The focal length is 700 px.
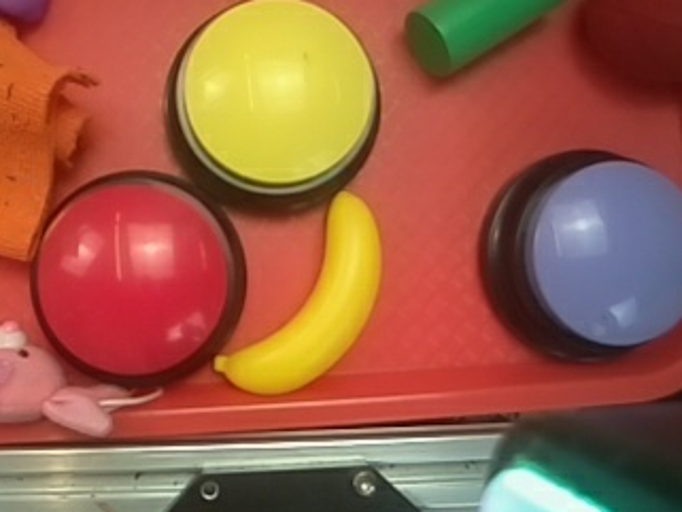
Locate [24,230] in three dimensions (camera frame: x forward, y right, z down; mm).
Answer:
(259, -122, -10)

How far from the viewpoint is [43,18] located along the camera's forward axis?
28.5 cm

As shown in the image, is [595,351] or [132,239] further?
[595,351]

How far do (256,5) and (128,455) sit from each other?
0.612 ft

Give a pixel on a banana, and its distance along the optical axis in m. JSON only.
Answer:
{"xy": [309, 309], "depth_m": 0.283}

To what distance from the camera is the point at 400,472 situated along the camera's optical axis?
0.960 feet

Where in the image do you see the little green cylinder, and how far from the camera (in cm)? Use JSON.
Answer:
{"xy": [489, 9], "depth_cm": 29.0}

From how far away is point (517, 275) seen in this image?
293 millimetres

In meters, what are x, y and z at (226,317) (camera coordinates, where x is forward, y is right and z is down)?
(0.273, -0.044, 0.024)

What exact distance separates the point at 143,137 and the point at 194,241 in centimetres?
5.9

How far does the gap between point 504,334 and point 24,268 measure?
205 mm

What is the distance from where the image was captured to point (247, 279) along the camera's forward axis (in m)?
0.292

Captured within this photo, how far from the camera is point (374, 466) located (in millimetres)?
285

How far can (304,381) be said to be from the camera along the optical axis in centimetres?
28.4

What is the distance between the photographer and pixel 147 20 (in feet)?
0.961

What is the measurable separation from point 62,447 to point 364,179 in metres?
0.168

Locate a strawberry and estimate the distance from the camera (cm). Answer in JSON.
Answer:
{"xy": [659, 20], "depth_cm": 29.1}

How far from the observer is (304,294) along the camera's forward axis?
0.970 feet
